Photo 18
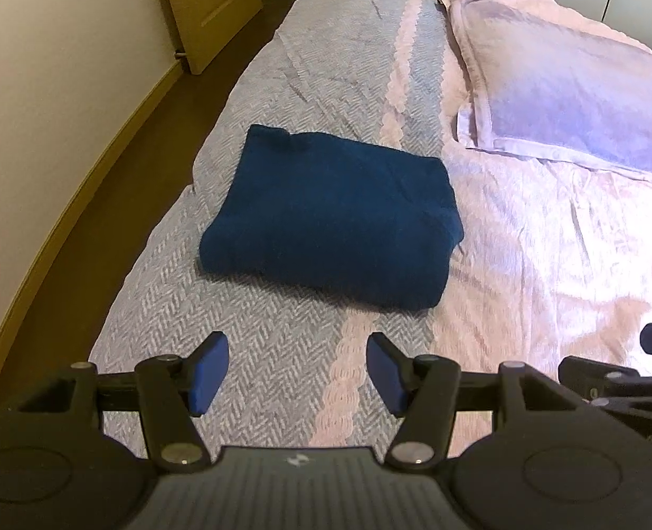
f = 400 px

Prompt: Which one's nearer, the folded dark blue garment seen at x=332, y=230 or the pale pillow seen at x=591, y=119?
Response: folded dark blue garment

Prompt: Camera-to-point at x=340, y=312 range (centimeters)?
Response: 45.6

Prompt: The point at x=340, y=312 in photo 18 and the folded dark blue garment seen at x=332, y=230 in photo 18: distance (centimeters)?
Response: 9.5

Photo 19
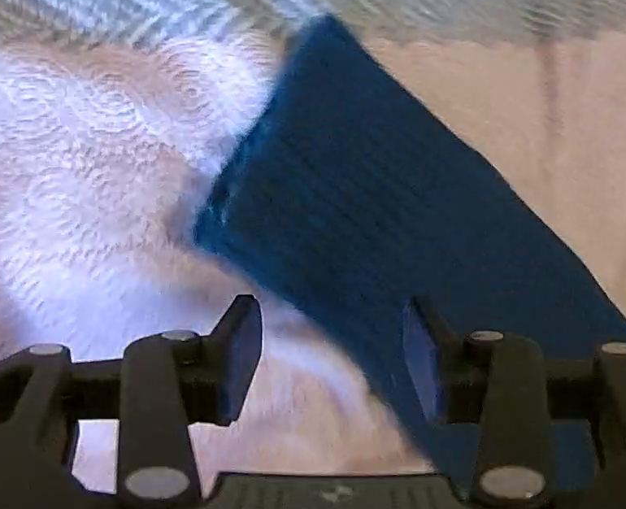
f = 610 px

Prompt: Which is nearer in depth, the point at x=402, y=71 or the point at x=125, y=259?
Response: point at x=125, y=259

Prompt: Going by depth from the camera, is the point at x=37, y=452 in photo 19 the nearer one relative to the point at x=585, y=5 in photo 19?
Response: yes

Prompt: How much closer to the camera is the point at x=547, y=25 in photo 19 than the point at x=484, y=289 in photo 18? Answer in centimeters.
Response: 19.8

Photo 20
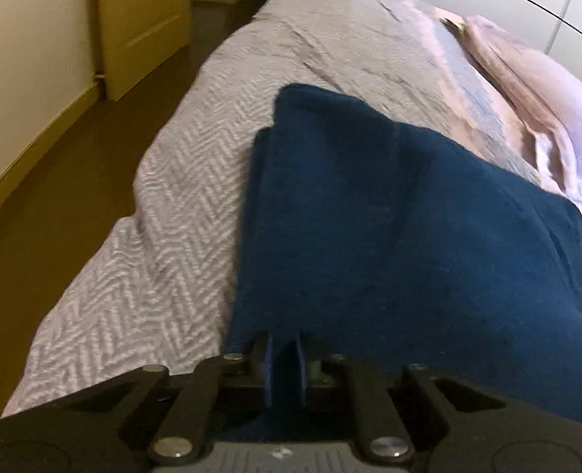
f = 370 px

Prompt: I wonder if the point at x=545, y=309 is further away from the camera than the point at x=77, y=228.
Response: no

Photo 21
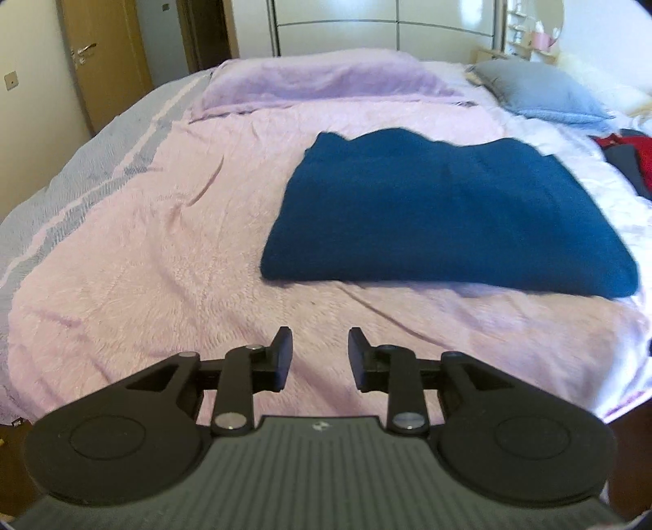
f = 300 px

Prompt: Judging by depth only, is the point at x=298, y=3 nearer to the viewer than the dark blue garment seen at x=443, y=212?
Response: no

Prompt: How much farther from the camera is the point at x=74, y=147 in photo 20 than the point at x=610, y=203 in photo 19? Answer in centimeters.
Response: 80.6

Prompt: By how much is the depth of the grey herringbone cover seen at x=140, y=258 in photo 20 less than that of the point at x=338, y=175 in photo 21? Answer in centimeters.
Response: 13.0

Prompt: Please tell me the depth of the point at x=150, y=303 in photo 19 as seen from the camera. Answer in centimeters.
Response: 18.1

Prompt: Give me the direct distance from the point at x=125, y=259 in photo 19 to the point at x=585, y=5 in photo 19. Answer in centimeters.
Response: 27.8

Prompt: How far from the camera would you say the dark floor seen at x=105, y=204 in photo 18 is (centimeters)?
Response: 126.7

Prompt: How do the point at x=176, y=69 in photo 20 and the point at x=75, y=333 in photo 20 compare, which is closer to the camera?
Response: point at x=75, y=333 in photo 20

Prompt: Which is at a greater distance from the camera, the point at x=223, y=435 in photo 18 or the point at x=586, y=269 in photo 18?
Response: point at x=586, y=269 in photo 18

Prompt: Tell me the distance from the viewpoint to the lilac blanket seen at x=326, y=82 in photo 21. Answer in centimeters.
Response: 66.6

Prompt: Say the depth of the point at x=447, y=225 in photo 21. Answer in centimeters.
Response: 26.8

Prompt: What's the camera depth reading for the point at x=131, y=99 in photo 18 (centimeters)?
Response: 134.1

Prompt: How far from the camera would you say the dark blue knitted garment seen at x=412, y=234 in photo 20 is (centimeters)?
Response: 18.8

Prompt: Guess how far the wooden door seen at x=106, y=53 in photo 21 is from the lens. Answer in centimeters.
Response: 125.6

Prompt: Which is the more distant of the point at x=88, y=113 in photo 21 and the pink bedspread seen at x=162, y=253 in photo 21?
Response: point at x=88, y=113 in photo 21

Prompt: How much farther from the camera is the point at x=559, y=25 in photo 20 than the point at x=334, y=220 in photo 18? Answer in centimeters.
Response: 86.7

